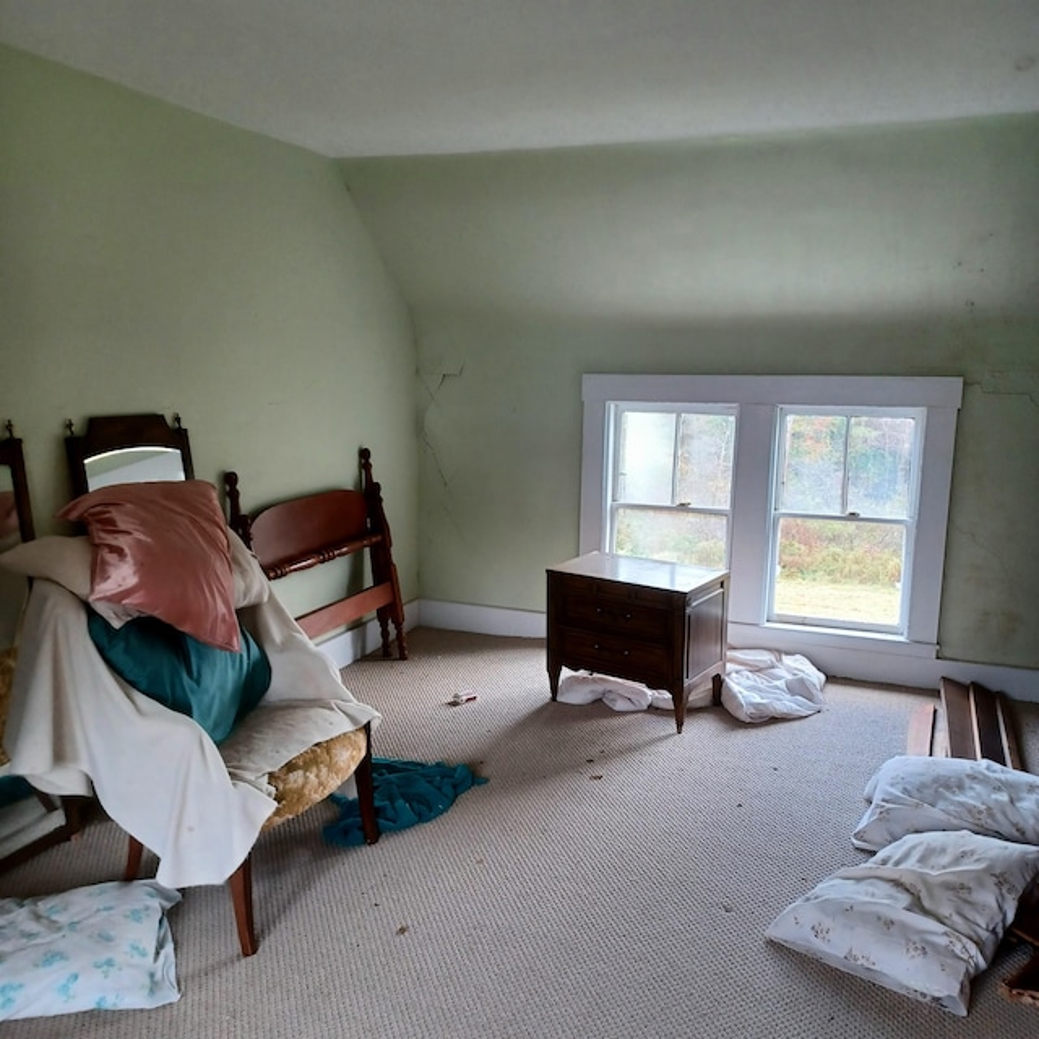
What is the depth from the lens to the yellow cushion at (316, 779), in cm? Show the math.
Edge pixels: (265, 829), (366, 732)
Real size parallel to the image plane ≈ 38.5 cm
Size in pixels = √((366 - 265)² + (829 - 732)²) = 140 px
Focal length ≈ 870 px
Depth = focal length · real size / size in pixels = 870 · 38.5 / 140 = 239.2 cm
